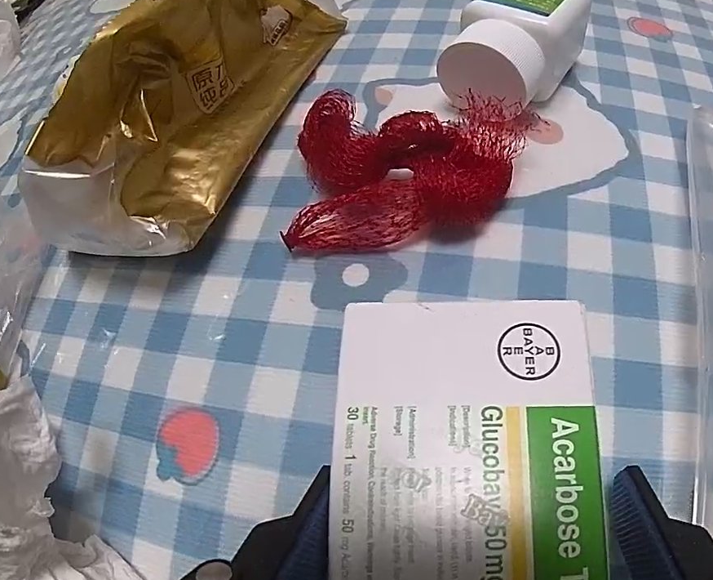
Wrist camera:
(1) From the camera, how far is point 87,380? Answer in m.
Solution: 0.161 m
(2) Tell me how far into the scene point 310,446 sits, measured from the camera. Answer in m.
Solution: 0.134 m
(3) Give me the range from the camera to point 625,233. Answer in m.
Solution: 0.150 m
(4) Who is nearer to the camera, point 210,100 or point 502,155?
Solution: Point 502,155
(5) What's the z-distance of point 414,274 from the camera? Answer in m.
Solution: 0.156 m
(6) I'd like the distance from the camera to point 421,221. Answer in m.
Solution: 0.156 m
